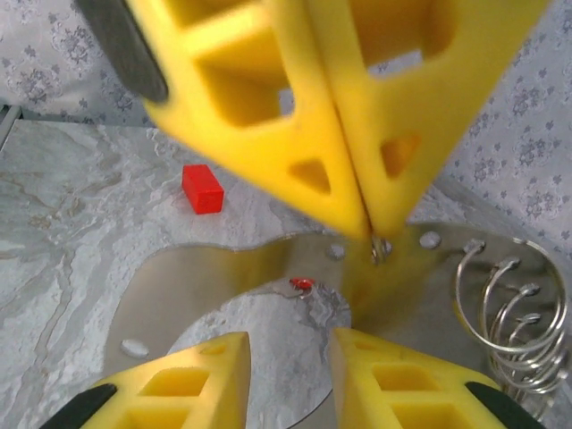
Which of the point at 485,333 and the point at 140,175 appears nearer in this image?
the point at 485,333

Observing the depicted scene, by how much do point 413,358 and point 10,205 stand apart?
0.388m

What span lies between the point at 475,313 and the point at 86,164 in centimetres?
44.1

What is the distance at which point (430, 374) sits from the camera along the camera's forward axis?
6.7cm

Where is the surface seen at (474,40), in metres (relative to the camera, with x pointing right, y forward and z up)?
(0.019, 0.036, 0.018)

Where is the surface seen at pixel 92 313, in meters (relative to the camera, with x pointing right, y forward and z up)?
(-0.143, 0.254, -0.072)

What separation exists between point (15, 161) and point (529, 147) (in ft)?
2.417

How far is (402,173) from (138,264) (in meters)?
0.300

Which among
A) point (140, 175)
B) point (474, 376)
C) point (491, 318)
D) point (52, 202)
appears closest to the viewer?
point (474, 376)

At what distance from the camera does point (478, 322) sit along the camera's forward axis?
93 millimetres

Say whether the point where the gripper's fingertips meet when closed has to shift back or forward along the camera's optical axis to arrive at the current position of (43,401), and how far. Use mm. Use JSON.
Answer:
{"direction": "forward", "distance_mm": 107}

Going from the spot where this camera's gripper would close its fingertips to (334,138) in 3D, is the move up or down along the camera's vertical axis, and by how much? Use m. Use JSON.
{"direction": "up", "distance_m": 0.045}

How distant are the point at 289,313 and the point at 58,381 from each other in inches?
6.56

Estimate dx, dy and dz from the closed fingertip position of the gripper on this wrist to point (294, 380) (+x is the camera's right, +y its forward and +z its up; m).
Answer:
(0.004, 0.155, -0.083)

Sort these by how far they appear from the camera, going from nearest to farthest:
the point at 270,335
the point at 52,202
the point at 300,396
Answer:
the point at 300,396
the point at 270,335
the point at 52,202

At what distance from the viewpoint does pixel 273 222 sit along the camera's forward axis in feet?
1.327

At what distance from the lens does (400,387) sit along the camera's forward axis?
2.87 inches

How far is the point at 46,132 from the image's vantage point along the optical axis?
1.495 ft

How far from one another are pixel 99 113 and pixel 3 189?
9.64 inches

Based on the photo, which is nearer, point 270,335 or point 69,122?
point 270,335

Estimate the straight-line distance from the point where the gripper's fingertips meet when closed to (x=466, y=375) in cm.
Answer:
4.4

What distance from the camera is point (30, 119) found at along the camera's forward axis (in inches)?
20.38

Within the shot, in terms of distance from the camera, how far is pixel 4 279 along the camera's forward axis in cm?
26.1

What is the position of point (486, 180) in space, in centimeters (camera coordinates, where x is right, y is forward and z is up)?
(37.2, 64.7, 6.5)

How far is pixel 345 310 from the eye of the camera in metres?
0.316

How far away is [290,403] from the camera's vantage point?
23.3 cm

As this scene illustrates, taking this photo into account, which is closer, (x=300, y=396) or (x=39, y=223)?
(x=300, y=396)
